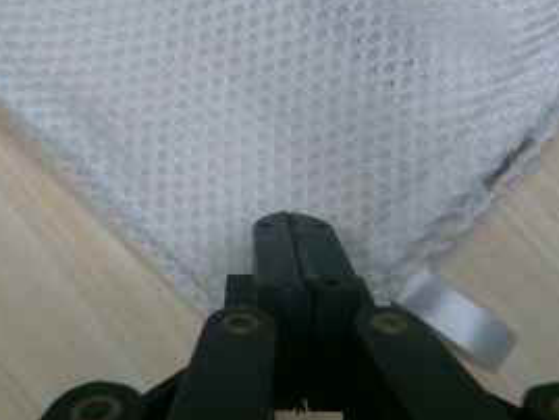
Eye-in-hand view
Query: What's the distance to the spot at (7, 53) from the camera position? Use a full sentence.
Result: The spot at (7, 53) appears at a camera distance of 11.2 centimetres.
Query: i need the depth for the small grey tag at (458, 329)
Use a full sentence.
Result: The camera is separated from the small grey tag at (458, 329) by 11.4 centimetres.
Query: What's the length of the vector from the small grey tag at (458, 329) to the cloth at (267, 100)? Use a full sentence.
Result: The distance from the small grey tag at (458, 329) to the cloth at (267, 100) is 7.4 centimetres.
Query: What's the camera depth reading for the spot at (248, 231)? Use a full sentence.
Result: From the viewpoint of this photo, the spot at (248, 231) is 10.5 centimetres away.
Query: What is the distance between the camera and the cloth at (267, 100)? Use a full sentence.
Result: Relative to the camera, the cloth at (267, 100) sits at a depth of 11.5 centimetres.
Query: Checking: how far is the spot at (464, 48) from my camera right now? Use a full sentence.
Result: The distance between the lens and the spot at (464, 48) is 11.5 centimetres.
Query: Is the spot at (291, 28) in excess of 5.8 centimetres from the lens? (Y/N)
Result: Y.
